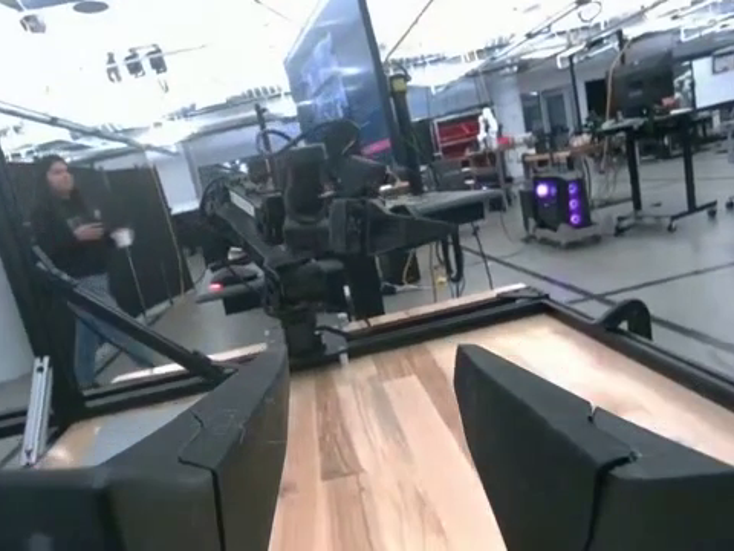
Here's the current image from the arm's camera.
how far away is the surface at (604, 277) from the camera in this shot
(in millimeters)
About 3671 millimeters.
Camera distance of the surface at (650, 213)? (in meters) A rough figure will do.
Roughly 4.82 meters.
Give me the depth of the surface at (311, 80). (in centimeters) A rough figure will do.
Its depth is about 138 centimeters.
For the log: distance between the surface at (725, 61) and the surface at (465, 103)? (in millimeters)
They're about 2057 millimeters apart.
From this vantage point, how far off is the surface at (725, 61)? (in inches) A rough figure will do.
The surface at (725, 61) sits about 169 inches away.
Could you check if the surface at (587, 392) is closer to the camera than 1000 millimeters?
yes
